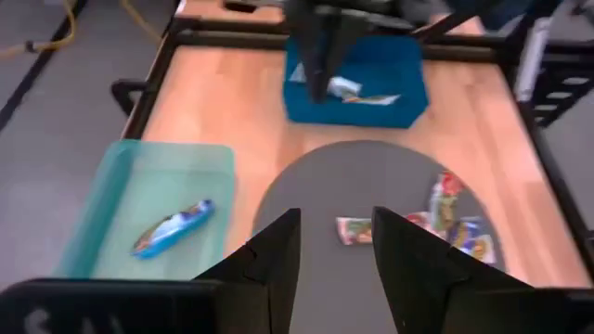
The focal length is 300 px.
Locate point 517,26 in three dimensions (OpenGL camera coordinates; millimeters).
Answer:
(450, 297, -614)

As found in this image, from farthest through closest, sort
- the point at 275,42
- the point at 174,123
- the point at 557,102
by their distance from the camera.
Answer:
the point at 557,102, the point at 275,42, the point at 174,123

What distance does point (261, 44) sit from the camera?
665mm

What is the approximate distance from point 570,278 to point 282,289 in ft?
1.804

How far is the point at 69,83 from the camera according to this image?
1.802 meters

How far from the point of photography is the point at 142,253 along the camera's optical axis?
0.406 meters

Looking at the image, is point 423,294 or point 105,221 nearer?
point 423,294

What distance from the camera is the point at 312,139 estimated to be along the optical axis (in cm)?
54.4

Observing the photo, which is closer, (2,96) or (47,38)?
(2,96)

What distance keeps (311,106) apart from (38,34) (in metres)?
2.493

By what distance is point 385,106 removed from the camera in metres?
0.506

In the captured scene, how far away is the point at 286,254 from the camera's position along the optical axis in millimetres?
75

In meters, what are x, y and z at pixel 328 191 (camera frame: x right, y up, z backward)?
(0.046, -0.035, -0.488)

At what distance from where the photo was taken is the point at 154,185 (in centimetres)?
48.2

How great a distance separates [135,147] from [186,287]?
19.16 inches

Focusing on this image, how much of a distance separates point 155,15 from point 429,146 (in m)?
2.350

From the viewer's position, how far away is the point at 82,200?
142.0 cm

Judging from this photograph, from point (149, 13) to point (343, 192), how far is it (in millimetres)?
2384

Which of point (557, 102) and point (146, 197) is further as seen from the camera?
point (557, 102)

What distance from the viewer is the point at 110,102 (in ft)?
5.704

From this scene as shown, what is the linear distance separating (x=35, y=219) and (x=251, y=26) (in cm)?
140.8

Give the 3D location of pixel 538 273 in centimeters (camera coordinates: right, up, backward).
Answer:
(34.9, -15.1, -43.4)

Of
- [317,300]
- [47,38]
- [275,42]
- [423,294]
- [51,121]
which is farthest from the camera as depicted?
[47,38]
